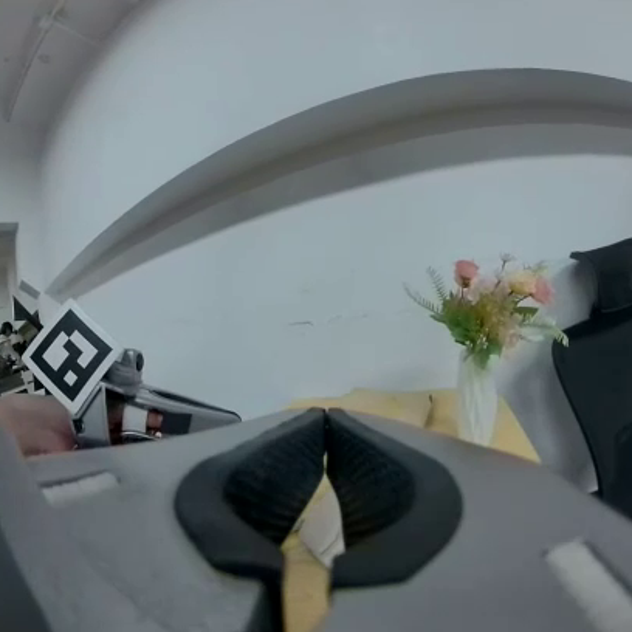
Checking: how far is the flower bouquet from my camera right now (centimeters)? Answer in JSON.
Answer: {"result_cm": 28.9}
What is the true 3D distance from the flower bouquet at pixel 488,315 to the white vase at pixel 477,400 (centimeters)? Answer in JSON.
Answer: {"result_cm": 15.8}
